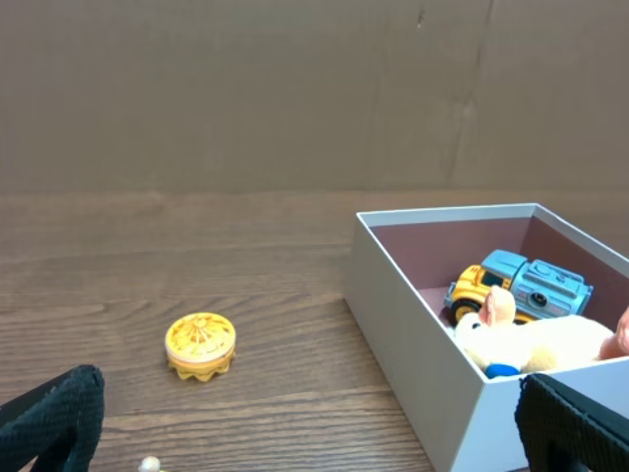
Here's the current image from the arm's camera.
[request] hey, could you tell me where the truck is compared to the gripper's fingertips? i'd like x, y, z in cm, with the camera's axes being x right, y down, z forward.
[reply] [18.8, 0.7, 23.5]
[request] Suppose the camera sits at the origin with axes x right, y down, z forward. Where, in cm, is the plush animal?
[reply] [16.7, 7.1, 28.8]
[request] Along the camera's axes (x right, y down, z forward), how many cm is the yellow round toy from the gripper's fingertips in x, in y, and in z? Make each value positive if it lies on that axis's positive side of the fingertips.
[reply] [-8.2, 3.8, 22.3]
